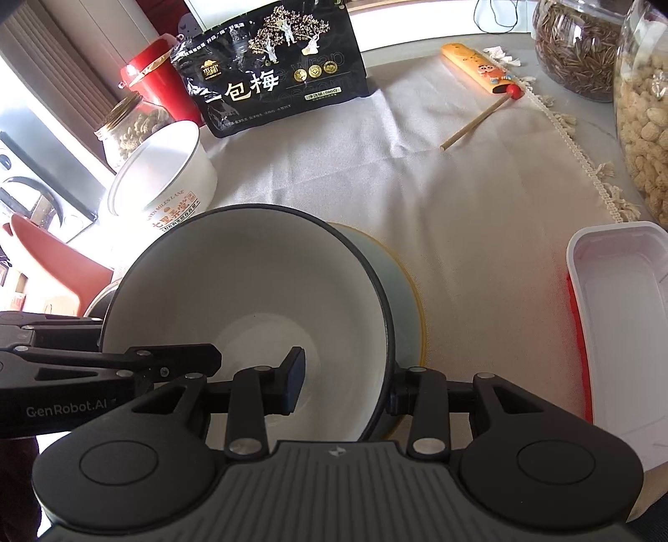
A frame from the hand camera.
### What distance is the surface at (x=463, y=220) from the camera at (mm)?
243

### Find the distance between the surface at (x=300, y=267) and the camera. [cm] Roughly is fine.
15

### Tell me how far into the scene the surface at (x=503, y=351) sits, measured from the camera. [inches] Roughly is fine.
8

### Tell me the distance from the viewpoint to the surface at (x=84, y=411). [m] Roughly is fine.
0.07

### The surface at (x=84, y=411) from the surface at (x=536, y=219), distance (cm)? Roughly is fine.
31

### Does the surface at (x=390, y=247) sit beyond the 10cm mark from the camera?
yes

